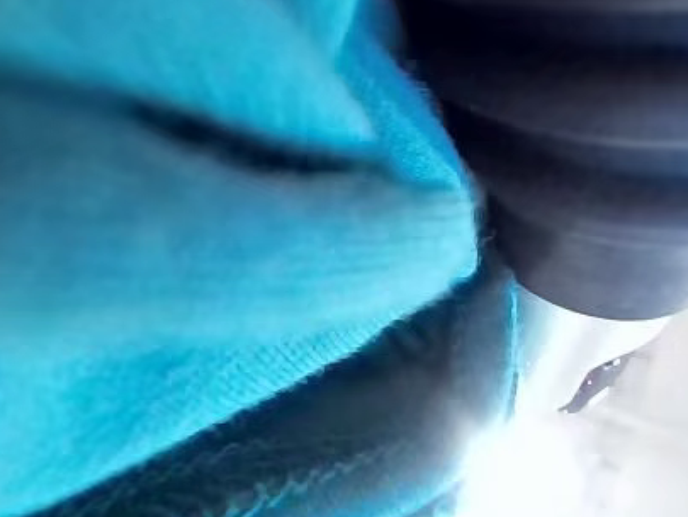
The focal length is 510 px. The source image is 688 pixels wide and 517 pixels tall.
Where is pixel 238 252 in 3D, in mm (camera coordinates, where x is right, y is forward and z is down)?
(-9, 45, -1)

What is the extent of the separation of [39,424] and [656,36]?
6.6cm

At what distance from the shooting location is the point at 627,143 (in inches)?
2.24

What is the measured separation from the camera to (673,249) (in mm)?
67

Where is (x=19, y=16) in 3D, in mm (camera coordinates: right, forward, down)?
(-24, 34, -18)

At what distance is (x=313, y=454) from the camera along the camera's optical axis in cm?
6.4

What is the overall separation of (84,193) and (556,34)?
0.050 metres

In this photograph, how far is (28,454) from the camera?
43 millimetres

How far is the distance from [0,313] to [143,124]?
0.018m

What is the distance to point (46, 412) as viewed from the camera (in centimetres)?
4.3

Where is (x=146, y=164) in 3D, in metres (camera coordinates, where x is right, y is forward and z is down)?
(-0.016, 0.041, -0.008)

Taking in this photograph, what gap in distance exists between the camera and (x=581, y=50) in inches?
2.15

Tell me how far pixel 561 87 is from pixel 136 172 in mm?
44

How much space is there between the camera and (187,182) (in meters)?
0.042

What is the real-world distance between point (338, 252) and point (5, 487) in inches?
1.41

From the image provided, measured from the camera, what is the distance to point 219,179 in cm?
4.4

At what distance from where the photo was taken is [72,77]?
0.124 feet

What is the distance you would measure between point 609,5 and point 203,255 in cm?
4.4
